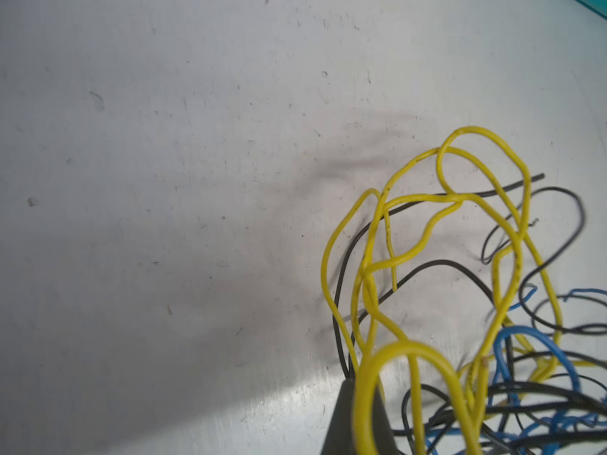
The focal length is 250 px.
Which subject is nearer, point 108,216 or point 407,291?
point 108,216

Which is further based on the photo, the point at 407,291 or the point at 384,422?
the point at 407,291

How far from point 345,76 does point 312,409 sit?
0.185 metres

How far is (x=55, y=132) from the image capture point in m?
0.130

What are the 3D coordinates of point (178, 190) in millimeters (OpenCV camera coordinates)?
(-57, -15, 136)

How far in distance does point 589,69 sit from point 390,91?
242mm

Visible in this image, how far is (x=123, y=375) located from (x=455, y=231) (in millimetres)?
199

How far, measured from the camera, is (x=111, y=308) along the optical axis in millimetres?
124

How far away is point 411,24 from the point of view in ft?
0.585

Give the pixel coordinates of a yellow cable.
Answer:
[414, 351]

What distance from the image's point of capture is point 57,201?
0.126 metres

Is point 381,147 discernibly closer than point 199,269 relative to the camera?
No

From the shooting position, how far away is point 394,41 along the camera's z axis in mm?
174

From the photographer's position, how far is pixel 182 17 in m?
0.146

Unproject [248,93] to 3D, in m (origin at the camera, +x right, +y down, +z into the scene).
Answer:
(-0.027, -0.066, 0.150)

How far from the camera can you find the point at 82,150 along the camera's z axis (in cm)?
13.1

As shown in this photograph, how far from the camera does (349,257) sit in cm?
15.0

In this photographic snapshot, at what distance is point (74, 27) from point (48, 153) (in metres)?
0.052
